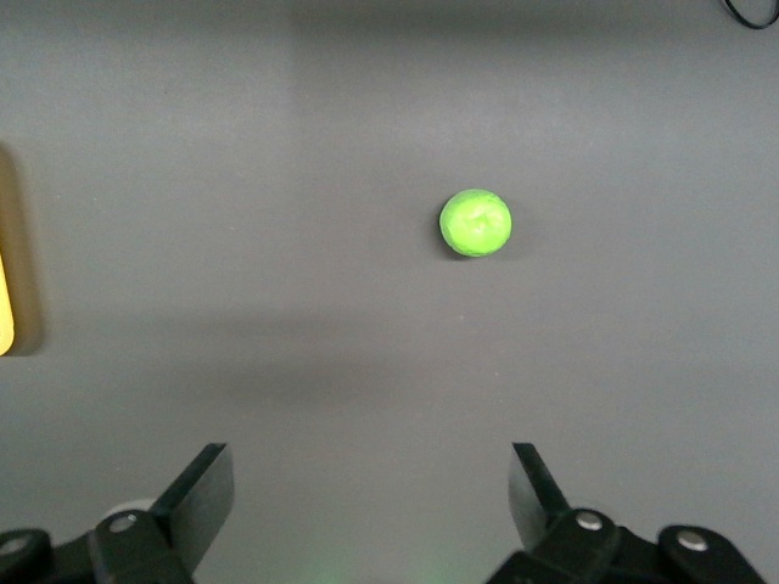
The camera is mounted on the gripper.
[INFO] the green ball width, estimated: 6.9 centimetres
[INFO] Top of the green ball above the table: 6.2 centimetres
